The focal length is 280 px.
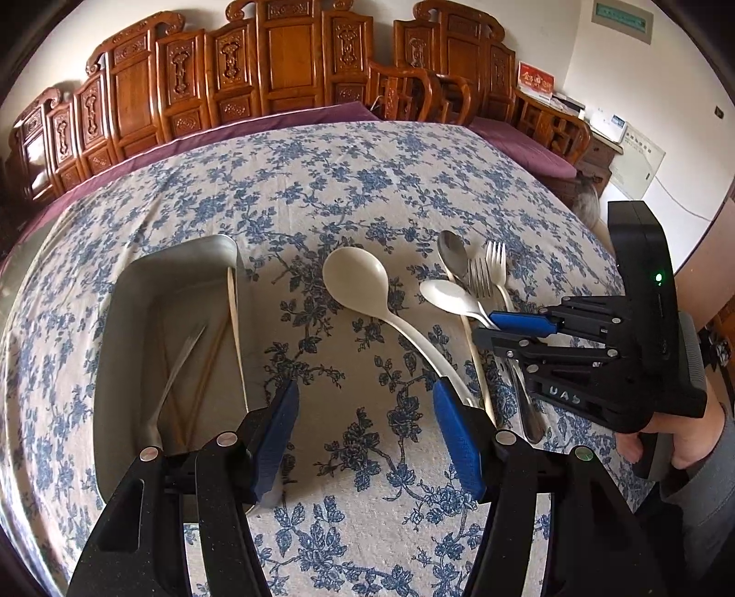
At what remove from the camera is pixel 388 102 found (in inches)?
31.69

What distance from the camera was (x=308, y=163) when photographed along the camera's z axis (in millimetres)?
390

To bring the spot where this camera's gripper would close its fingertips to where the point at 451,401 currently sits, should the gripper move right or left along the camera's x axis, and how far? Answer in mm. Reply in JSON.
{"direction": "right", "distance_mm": 32}

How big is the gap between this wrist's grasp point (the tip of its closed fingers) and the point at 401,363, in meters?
0.085

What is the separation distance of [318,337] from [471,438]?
16.0 centimetres

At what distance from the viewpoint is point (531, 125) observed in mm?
1024

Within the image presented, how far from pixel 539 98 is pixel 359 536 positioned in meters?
1.898

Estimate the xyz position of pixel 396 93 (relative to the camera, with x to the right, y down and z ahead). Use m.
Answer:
(0.098, -0.735, 0.734)

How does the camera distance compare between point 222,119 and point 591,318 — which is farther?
point 222,119

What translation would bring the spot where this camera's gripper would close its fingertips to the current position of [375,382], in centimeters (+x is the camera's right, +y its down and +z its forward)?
(0.6, 1.6, 7.1)

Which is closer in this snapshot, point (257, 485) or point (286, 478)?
point (257, 485)

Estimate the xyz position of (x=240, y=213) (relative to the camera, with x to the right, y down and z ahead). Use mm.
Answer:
(-155, -121, 307)

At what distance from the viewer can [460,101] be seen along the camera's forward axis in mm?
701

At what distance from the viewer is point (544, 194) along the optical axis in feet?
1.373

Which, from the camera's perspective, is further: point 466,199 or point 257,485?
point 466,199

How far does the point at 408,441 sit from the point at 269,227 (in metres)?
0.256

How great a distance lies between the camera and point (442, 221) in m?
0.321

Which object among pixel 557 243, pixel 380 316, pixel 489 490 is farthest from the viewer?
pixel 557 243

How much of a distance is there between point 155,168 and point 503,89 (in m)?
1.583

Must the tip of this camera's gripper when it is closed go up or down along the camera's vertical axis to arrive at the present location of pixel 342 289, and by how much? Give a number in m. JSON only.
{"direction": "up", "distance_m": 0.053}

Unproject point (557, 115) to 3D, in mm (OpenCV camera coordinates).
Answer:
(882, -915, 836)

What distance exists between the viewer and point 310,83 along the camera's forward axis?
2.818 ft

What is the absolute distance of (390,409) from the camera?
19.1 cm

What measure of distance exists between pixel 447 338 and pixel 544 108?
1436mm

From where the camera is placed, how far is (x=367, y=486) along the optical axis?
0.520 feet

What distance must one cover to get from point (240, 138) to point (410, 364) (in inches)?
21.94

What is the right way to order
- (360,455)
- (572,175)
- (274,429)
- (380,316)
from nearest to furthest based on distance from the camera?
(274,429) < (360,455) < (380,316) < (572,175)
